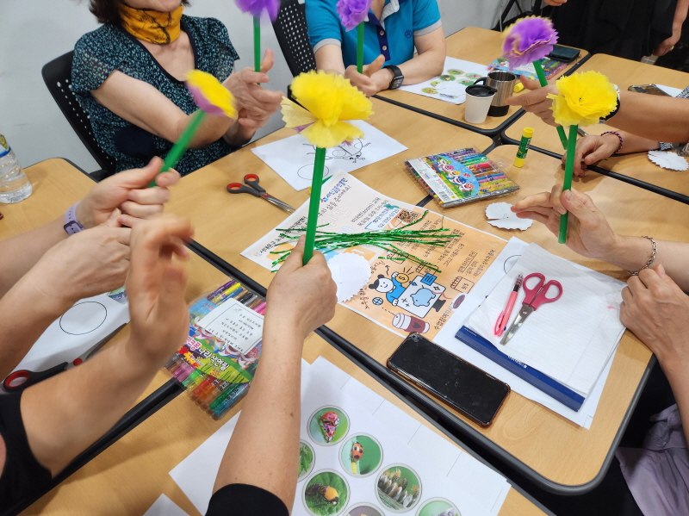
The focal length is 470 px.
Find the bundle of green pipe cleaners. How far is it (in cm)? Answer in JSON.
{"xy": [374, 239], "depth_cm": 72.7}
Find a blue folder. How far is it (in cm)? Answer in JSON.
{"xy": [522, 369], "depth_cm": 56.0}
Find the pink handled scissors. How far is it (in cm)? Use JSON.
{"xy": [532, 301], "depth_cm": 62.3}
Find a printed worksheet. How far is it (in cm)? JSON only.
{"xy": [394, 272], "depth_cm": 68.0}
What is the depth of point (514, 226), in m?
0.744
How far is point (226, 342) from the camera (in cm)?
58.8
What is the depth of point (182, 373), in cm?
56.4
